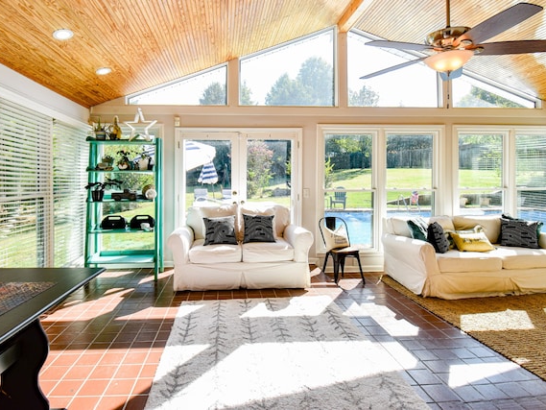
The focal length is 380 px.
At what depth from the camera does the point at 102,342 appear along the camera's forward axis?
2.93 m

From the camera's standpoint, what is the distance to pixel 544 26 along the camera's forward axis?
12.9ft

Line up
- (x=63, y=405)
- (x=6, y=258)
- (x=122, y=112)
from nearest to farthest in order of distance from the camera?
(x=63, y=405), (x=6, y=258), (x=122, y=112)

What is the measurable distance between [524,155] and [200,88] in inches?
195

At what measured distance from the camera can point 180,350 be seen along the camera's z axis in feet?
9.03

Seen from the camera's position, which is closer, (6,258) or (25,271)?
(25,271)

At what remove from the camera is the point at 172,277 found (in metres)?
4.91

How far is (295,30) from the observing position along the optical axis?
5190 millimetres

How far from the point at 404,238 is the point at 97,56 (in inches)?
154

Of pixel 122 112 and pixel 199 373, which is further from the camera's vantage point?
pixel 122 112

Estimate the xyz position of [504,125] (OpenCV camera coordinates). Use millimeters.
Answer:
(3424, -1178, 5540)

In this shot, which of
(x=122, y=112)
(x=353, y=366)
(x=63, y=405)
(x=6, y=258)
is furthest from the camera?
(x=122, y=112)

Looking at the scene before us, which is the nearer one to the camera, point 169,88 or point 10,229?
point 10,229

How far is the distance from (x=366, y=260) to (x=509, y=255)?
1.86 metres

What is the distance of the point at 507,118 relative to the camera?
18.2 feet

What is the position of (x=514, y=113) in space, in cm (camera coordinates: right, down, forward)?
(359, -135, 554)

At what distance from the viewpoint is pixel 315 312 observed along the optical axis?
11.7 ft

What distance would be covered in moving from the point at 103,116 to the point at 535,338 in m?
5.56

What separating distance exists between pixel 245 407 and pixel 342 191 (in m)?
3.88

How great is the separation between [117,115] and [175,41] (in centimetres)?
174

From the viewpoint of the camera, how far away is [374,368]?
2.46m

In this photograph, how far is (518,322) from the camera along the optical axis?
10.8 ft

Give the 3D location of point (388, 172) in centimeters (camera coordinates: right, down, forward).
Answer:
(170, -48, 555)
